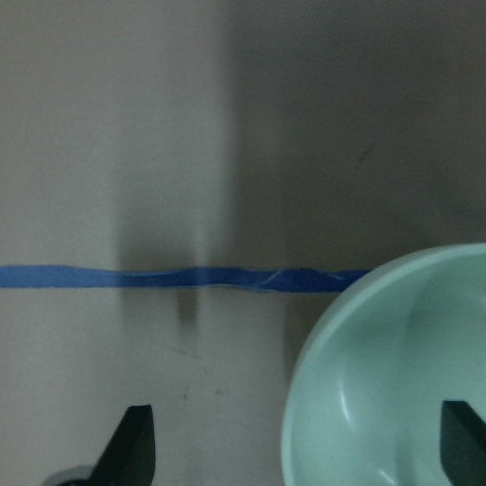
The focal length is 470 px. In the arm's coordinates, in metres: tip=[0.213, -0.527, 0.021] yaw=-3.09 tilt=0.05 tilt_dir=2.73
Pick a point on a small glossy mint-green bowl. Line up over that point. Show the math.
Small glossy mint-green bowl: pixel (472, 323)
Where the gripper would land: (283, 366)
Offset right in the image ≈ 0.077 m
Offset up in the image ≈ 0.019 m
Image right, in the arm's axes = (cos(yaw), sin(yaw)) = (cos(-3.09), sin(-3.09)) = (-0.999, -0.052)
Image up, in the arm's axes = (-sin(yaw), cos(yaw)) = (0.052, -0.999)
Move = offset right * image right + offset up * image up = 0.077 * (-0.999, -0.052) + 0.019 * (0.052, -0.999) = (-0.076, -0.023) m
Target = tip + move = (0.213, -0.527) + (-0.076, -0.023) = (0.137, -0.550) m
Distance to move = sqrt((-0.076)^2 + (-0.023)^2) = 0.079 m
Lined up before the move (within 0.02 m)? 0.079 >= 0.02, so no
